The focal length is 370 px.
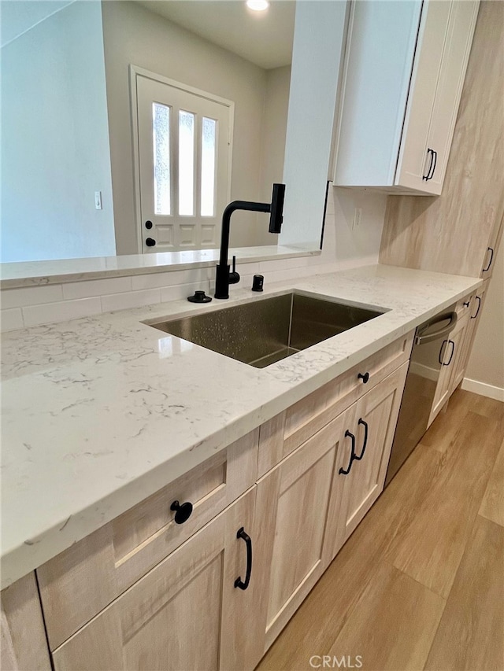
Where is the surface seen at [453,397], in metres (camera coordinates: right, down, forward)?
(1.48, 0.46, 2.72)

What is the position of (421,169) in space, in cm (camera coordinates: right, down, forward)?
(86, -84, 187)

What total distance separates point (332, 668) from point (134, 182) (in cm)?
304

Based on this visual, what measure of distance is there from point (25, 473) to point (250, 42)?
3.78 metres

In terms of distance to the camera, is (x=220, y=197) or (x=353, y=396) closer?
(x=353, y=396)

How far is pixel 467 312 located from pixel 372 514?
136 cm

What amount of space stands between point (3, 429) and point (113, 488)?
0.22 m

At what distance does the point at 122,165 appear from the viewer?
2770mm

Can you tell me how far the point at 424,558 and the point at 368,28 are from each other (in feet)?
7.24

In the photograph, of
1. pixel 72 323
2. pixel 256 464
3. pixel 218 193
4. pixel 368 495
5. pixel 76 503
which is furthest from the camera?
pixel 218 193

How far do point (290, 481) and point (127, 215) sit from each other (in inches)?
103

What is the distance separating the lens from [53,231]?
3.41m

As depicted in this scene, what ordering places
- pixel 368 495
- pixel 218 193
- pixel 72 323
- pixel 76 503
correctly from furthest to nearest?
pixel 218 193 → pixel 368 495 → pixel 72 323 → pixel 76 503

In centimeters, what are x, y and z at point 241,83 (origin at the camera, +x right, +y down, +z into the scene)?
(-10, -238, 350)

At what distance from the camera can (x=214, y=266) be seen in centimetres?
138

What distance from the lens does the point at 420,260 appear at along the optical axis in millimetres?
2404

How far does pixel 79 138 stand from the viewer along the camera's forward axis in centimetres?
288

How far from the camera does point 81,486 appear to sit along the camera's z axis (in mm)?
444

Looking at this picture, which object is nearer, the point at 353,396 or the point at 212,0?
the point at 353,396

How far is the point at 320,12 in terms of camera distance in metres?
1.68

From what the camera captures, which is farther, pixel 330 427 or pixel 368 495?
pixel 368 495

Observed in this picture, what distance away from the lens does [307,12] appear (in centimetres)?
171

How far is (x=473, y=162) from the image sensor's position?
82.7 inches
